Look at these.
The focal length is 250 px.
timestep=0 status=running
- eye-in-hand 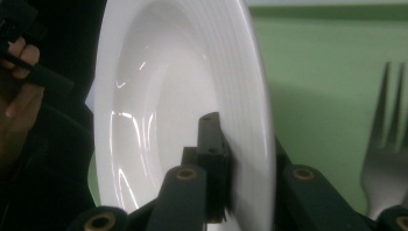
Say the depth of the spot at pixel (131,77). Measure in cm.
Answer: 19.7 cm
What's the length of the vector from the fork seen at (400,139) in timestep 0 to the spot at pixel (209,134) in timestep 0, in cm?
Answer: 9.7 cm
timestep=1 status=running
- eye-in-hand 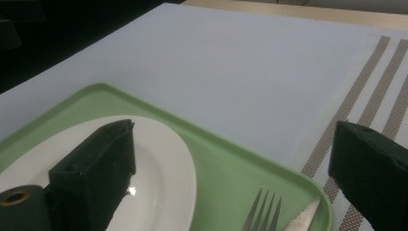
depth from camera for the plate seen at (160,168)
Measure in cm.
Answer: 23.7 cm
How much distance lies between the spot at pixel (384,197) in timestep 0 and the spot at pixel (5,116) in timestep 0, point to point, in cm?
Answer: 40.1 cm
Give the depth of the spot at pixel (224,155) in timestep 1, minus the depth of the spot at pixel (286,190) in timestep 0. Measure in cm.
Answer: 18.9 cm
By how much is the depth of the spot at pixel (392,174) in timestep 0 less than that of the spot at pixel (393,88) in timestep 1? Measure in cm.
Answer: 15.9 cm
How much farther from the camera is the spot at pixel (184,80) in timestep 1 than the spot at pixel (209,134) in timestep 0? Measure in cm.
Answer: 29.1 cm
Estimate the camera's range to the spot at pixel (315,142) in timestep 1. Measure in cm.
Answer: 24.8 cm
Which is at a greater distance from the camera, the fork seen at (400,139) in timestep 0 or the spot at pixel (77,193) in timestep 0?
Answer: The spot at pixel (77,193) in timestep 0
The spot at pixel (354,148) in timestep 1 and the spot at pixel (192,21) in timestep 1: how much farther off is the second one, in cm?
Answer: 44.5 cm
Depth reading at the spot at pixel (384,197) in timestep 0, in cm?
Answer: 11.8 cm
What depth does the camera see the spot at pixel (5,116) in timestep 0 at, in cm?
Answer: 32.7 cm
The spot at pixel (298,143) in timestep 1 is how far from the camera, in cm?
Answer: 25.3 cm
